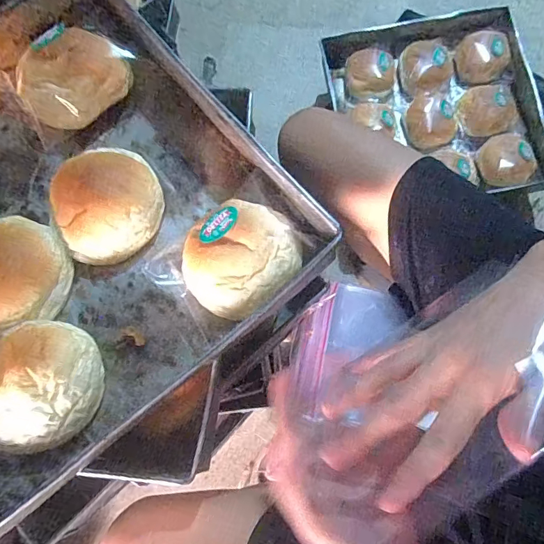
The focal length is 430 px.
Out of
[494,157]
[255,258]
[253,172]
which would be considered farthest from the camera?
[494,157]

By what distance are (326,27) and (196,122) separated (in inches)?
30.59

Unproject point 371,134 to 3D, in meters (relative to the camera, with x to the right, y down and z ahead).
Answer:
(0.116, -0.156, 0.501)

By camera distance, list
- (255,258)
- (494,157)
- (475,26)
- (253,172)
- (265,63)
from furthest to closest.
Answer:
(265,63)
(475,26)
(494,157)
(253,172)
(255,258)

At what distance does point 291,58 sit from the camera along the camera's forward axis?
104.6 cm

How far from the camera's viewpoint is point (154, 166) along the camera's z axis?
462 mm

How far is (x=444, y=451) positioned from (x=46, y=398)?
12.32 inches

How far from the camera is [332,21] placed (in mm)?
1081

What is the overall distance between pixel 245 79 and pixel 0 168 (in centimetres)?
69.8

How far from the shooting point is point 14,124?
0.490m

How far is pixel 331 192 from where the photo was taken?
502 mm

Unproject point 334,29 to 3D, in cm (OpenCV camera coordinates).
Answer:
(15.5, -58.1, 108.1)

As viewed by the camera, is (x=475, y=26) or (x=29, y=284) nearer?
(x=29, y=284)

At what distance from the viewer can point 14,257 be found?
414 millimetres

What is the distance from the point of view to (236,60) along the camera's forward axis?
1051 millimetres

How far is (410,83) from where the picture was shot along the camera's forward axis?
0.911 meters

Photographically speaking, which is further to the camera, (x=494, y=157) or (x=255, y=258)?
(x=494, y=157)

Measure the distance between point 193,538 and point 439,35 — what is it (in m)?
1.006

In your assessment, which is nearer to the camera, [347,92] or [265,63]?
[347,92]

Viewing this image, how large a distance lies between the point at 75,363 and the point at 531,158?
851 mm

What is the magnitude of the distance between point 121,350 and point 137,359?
18 mm

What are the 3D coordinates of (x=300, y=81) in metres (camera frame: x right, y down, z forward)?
(0.069, -0.434, 1.027)

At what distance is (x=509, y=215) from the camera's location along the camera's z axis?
1.423 feet
